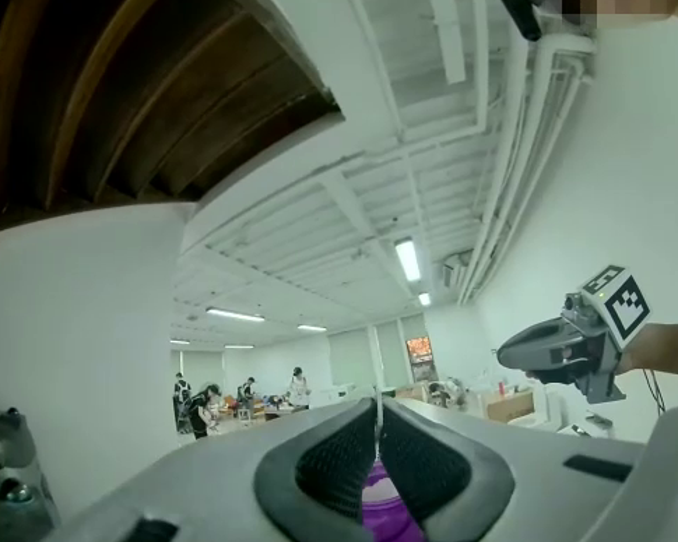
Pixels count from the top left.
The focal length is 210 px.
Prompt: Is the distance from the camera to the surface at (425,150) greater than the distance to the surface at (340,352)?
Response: no

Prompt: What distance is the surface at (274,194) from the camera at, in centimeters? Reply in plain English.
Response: Depth: 143 cm.

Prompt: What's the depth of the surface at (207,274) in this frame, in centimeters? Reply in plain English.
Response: 272 cm.

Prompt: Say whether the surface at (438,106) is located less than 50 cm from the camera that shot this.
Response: no

